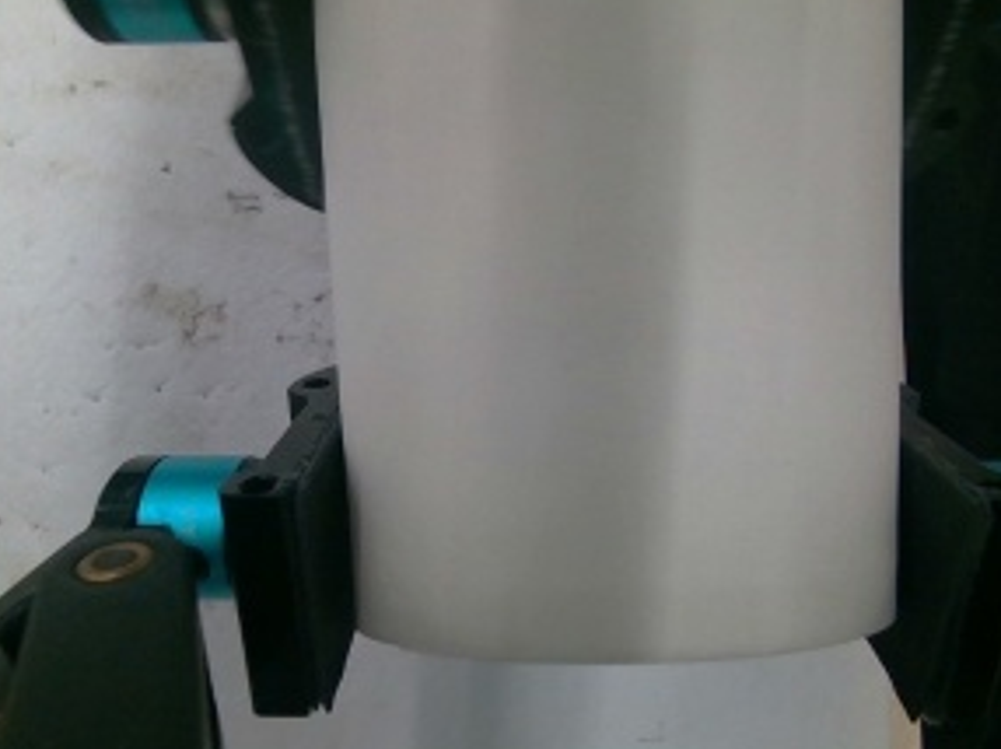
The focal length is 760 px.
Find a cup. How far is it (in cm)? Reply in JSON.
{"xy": [617, 320], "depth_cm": 6.7}
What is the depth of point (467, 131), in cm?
6.7
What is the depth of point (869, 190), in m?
0.074
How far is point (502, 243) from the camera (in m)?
0.067
